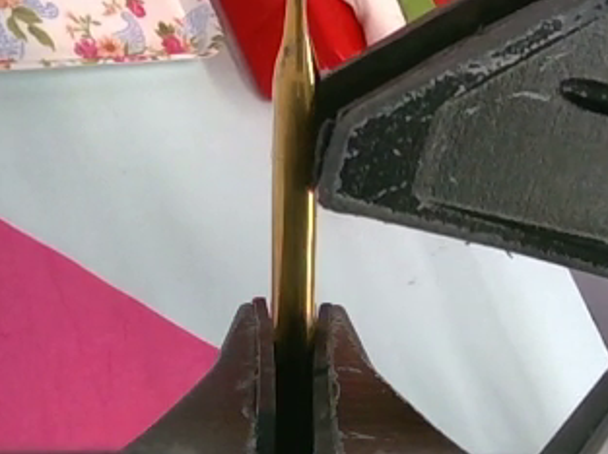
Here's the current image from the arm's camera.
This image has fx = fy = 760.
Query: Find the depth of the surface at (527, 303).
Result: Around 0.667 meters.
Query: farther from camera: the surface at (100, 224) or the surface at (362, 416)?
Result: The surface at (100, 224) is more distant.
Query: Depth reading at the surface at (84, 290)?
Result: Approximately 0.353 meters.
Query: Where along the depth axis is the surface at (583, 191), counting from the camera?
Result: It's roughly 0.110 meters from the lens.
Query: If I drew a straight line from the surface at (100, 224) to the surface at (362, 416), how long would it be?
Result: I get 0.306 meters.
